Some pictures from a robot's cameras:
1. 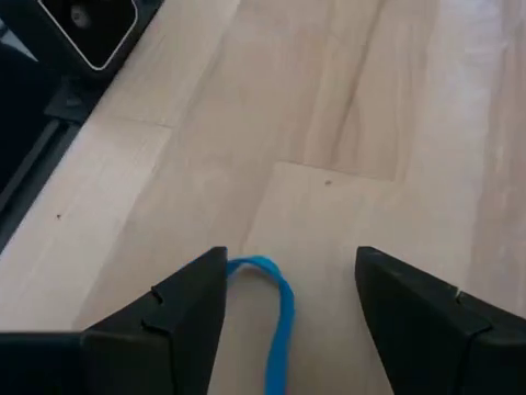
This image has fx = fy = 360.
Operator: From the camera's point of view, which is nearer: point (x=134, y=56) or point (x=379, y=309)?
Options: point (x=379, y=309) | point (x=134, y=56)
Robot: point (x=379, y=309)
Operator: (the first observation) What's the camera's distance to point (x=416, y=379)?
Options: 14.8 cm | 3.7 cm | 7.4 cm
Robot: 7.4 cm
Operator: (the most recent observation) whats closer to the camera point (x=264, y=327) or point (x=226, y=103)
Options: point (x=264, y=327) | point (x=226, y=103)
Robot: point (x=264, y=327)
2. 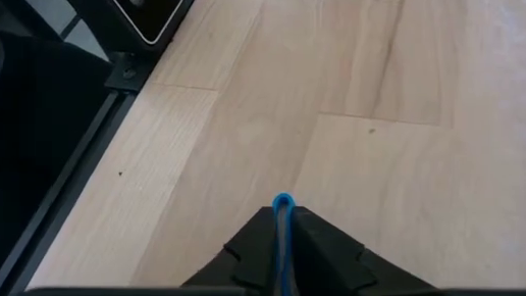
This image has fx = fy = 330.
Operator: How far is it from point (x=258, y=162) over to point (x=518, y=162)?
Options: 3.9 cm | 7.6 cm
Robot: 7.6 cm
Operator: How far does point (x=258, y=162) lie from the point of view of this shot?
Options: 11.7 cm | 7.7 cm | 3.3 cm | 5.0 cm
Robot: 11.7 cm
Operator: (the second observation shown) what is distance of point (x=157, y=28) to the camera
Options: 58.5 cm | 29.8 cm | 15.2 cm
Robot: 15.2 cm
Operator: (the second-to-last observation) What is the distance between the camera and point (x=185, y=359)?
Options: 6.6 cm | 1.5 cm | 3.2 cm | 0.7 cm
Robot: 6.6 cm
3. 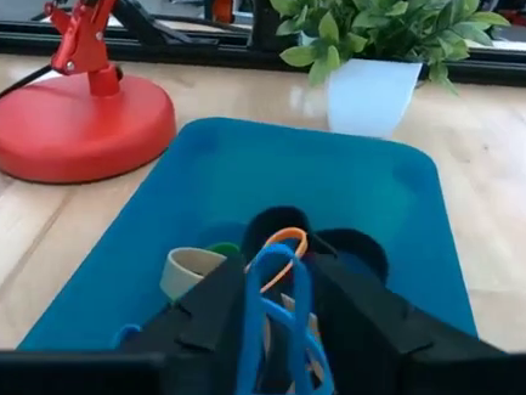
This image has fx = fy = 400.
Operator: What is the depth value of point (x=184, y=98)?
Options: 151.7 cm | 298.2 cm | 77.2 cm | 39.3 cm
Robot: 39.3 cm
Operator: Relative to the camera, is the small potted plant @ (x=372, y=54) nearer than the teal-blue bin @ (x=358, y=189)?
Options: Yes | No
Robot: No
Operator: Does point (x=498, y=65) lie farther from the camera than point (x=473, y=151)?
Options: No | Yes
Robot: Yes
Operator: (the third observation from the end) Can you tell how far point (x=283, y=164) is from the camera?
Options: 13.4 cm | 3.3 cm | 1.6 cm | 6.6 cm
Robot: 13.4 cm
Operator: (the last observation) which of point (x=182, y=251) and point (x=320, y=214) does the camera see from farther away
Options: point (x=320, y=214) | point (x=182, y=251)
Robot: point (x=320, y=214)
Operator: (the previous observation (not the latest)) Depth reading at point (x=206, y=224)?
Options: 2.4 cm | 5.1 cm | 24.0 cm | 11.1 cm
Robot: 11.1 cm
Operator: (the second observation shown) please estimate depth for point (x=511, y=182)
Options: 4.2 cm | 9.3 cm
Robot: 9.3 cm
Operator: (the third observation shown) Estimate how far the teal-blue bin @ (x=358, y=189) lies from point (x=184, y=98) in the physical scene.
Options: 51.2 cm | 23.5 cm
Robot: 23.5 cm
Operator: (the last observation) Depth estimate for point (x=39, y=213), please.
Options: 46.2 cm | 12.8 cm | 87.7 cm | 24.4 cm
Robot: 24.4 cm
